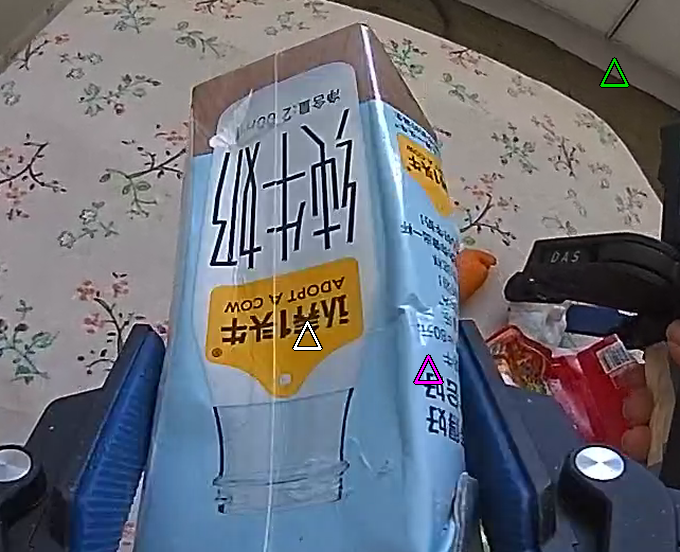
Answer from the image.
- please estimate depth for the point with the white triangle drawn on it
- 0.103 m.
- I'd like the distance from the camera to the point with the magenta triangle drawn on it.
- 0.096 m.
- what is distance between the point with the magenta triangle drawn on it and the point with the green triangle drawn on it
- 1.181 m.
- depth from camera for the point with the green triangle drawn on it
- 1.097 m.
